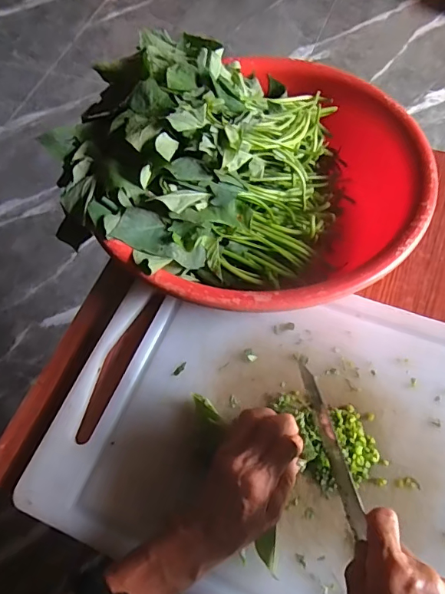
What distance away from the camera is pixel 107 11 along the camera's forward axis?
1.44 meters

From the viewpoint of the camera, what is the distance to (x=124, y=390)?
47.1cm

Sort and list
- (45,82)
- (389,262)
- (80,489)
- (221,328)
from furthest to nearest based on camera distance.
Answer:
1. (45,82)
2. (221,328)
3. (80,489)
4. (389,262)

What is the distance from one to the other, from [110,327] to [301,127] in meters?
0.30

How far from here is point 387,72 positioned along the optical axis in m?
1.27

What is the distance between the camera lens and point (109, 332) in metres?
0.50

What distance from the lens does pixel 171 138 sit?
422mm

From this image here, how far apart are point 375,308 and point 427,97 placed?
99.7cm

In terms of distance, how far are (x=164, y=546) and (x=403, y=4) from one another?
64.85 inches

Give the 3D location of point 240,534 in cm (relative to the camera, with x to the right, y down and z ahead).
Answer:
(1.4, 19.0, 36.3)

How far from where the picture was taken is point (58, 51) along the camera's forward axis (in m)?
1.35

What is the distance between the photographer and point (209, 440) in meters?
0.44

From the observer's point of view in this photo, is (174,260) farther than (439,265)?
No

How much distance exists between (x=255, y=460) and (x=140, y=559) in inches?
4.65

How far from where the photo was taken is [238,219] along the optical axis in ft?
1.45

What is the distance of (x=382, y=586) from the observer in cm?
28.0

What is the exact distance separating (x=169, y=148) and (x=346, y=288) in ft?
0.65

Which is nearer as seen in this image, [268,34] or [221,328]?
[221,328]

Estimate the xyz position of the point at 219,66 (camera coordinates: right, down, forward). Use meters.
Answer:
(-0.003, -0.242, 0.474)

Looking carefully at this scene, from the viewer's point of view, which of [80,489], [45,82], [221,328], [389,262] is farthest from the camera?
[45,82]

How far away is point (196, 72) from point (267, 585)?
480 mm

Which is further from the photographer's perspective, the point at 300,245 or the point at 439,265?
the point at 439,265

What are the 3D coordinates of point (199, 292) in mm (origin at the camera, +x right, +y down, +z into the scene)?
(-19, -4, 379)
